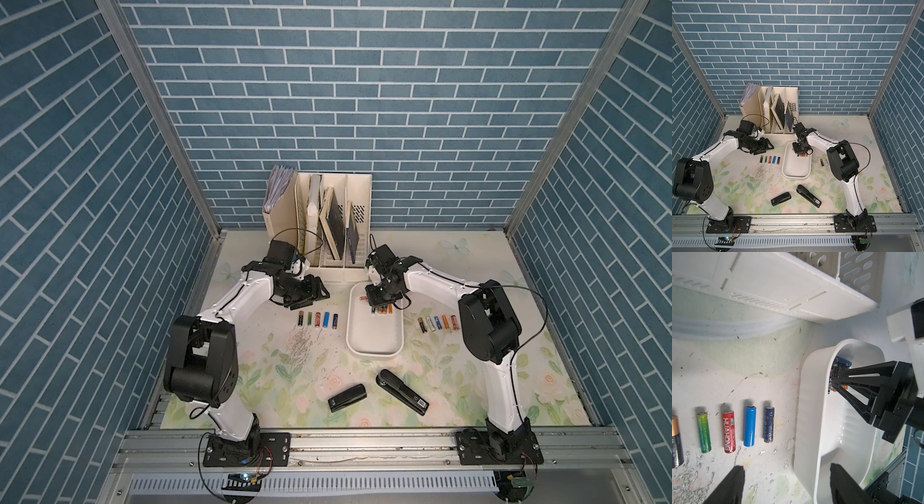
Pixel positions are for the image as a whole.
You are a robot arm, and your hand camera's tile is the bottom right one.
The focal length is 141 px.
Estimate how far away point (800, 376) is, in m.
0.230
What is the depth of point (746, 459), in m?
0.199
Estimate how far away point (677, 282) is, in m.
0.122
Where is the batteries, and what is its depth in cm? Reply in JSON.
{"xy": [728, 431], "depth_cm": 16.6}
